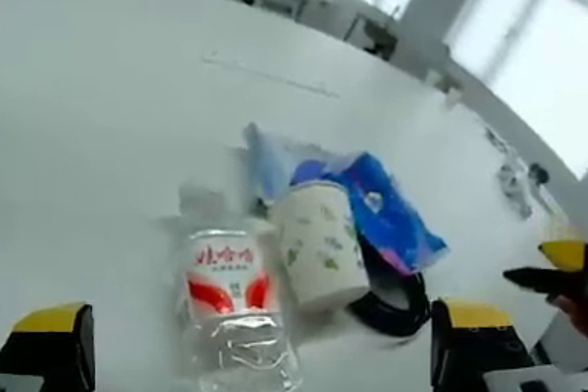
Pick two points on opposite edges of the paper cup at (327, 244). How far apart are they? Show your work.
True size ≈ 5.6 cm
Edge pixels: (281, 255), (357, 237)
Size in pixels = √((357 - 281)² + (255 - 237)²) = 78 px
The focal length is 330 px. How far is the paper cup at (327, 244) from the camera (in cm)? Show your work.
Distance = focal length · true size / size in pixels = 330 · 5.6 / 78 = 23.7 cm
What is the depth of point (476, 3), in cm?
207.0
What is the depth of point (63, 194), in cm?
22.0
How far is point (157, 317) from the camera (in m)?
0.184
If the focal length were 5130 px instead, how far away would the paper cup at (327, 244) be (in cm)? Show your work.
Distance = focal length · true size / size in pixels = 5130 · 5.6 / 78 = 368.3 cm
